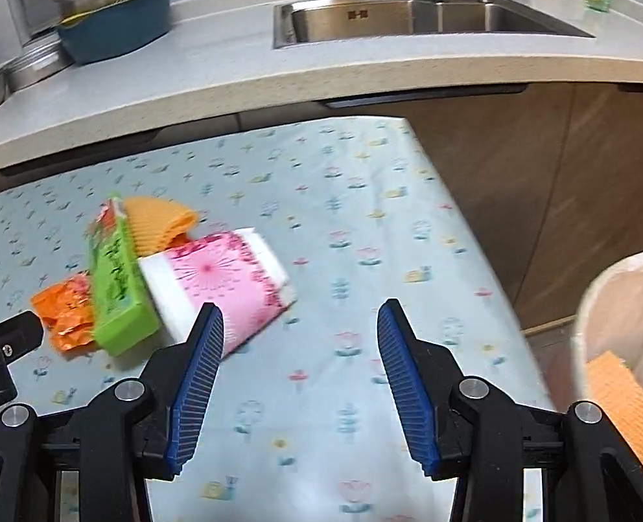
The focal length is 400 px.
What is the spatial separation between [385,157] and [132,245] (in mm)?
259

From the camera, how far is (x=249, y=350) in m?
0.256

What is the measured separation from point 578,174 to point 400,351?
2.286 feet

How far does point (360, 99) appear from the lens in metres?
0.470

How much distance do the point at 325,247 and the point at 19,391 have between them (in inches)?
10.83

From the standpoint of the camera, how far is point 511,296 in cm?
83.5

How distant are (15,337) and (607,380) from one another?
39.7 cm

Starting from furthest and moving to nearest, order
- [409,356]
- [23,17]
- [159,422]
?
[23,17]
[409,356]
[159,422]

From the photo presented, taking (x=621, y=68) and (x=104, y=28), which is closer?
(x=621, y=68)

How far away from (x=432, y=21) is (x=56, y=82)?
0.852m

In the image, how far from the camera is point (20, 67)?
63.4 cm

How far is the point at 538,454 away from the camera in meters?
0.070

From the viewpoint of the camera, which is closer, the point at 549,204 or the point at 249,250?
the point at 249,250

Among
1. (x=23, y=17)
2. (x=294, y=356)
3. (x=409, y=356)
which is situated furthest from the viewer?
(x=23, y=17)

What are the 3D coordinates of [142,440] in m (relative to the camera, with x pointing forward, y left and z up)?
(0.068, 0.034, -0.036)

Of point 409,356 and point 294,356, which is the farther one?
point 294,356

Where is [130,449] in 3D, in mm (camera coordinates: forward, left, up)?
(64, 35, -37)

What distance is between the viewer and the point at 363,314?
26.7cm

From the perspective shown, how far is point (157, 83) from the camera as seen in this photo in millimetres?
479

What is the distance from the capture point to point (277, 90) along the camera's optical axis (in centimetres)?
44.9

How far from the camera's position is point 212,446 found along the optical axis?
21.0 centimetres

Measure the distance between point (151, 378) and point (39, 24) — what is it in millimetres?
1253

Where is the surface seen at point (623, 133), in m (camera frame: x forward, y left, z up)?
(0.549, -0.554, 0.209)
